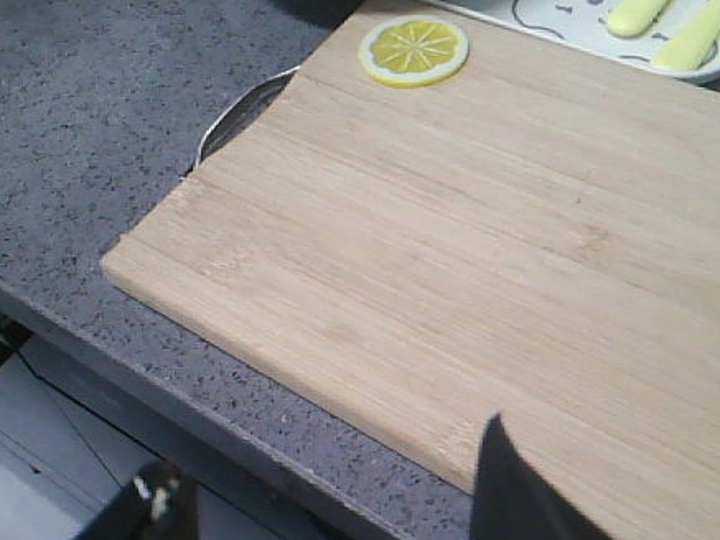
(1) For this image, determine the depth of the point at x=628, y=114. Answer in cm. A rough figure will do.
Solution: I'd estimate 40 centimetres.
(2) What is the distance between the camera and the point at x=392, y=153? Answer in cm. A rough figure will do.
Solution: The point at x=392, y=153 sits about 40 centimetres away.
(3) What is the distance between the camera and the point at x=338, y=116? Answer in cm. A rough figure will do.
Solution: That's 42 centimetres.
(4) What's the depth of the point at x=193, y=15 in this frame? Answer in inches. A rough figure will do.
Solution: Close to 20 inches.
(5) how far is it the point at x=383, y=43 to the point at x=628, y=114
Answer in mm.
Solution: It comes to 134 millimetres.
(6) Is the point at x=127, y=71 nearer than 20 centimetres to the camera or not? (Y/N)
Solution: N
